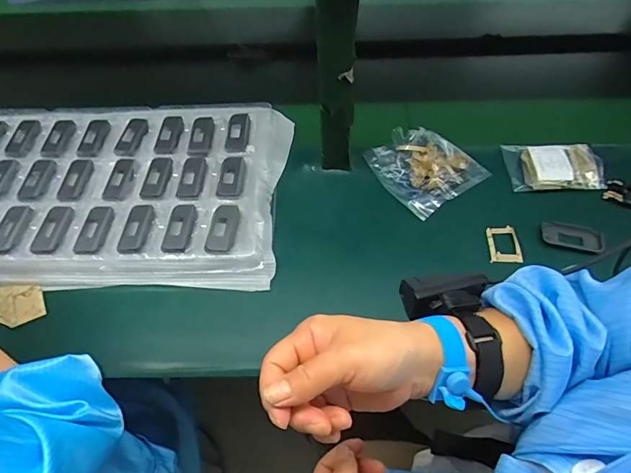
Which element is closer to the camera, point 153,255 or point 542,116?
point 153,255

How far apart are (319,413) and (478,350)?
127 millimetres

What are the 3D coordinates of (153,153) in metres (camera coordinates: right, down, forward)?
(-0.251, -0.128, 0.634)

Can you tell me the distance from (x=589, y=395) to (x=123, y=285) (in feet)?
1.660

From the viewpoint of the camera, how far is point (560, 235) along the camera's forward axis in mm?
559

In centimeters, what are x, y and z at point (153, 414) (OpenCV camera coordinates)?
(-26.9, 29.6, 68.0)

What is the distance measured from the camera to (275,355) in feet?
0.959

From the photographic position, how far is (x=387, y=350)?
0.900 feet

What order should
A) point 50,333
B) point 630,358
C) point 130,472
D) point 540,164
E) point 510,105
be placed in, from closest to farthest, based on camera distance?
point 630,358 → point 50,333 → point 130,472 → point 540,164 → point 510,105

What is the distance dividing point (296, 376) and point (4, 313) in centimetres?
45.3

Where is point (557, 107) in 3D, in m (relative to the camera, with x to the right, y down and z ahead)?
(0.443, -0.236, 0.749)

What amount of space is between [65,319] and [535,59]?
938 millimetres

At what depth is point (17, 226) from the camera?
1.839ft

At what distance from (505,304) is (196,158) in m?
0.476

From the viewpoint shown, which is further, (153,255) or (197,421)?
(197,421)

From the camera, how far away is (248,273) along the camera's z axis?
1.726 feet

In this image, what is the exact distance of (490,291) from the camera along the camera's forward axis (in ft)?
1.140

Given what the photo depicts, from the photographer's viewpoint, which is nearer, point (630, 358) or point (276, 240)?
point (630, 358)

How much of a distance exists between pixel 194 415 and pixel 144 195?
71.0cm

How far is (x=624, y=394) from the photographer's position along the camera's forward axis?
0.881ft

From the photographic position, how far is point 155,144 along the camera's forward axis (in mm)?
642

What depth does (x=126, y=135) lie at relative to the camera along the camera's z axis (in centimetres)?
66.0

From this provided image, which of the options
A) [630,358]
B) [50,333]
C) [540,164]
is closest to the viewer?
[630,358]
